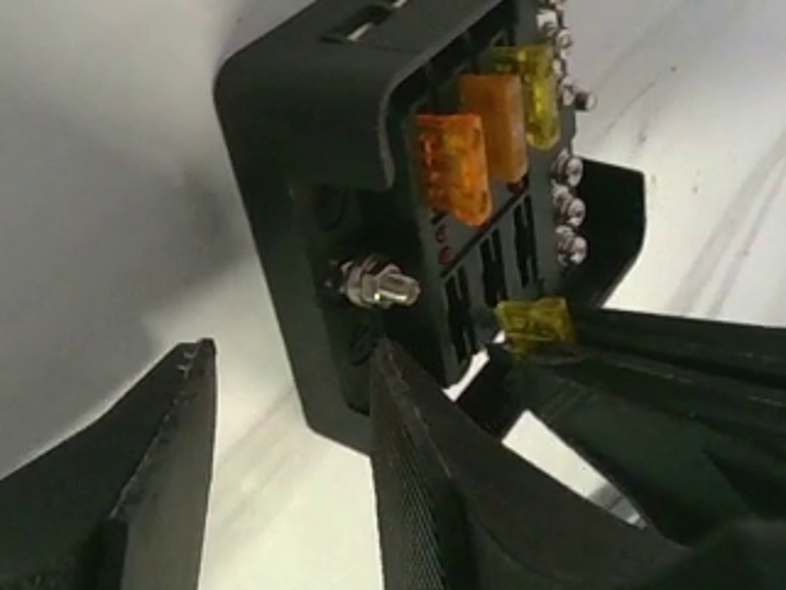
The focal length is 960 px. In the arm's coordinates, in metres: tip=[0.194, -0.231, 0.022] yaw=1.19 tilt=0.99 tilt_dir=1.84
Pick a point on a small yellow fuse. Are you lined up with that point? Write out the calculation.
Small yellow fuse: at (512, 59)
Going straight down, the gripper lands at: (187, 327)
Gap right in the picture ~ 0.051 m
Gap up in the picture ~ 0.041 m
Picture right, in the arm's axes = (cos(yaw), sin(yaw)) = (cos(1.19), sin(1.19)) = (0.372, 0.928)
Picture up, in the arm's axes = (-sin(yaw), cos(yaw)) = (-0.928, 0.372)
Move = gap right * picture right + gap up * picture up = 0.051 * (0.372, 0.928) + 0.041 * (-0.928, 0.372) = (-0.019, 0.063) m
Target = tip + move = (0.194, -0.231) + (-0.019, 0.063) = (0.175, -0.168) m
Distance to move = sqrt((-0.019)**2 + 0.063**2) = 0.066 m
Lined up (within 0.02 m)? 0.066 >= 0.02, so no
